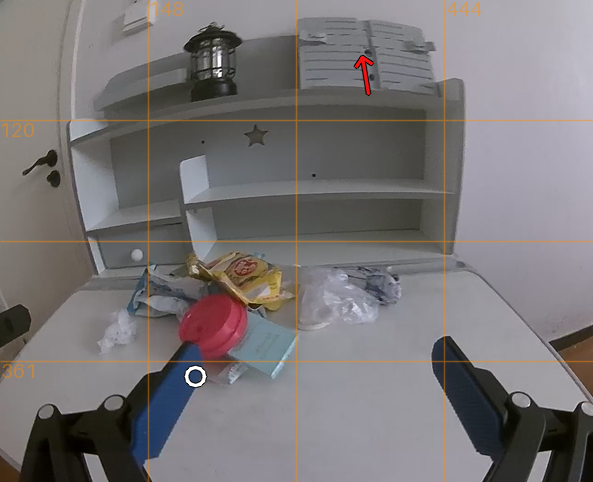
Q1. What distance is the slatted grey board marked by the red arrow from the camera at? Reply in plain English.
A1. The distance between the lens and the slatted grey board marked by the red arrow is 44.5 cm.

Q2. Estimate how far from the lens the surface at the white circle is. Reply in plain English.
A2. The range from the camera to the surface at the white circle is 9.7 cm.

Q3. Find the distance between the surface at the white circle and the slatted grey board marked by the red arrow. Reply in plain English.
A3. The surface at the white circle and the slatted grey board marked by the red arrow sit about 56.0 cm from each other.

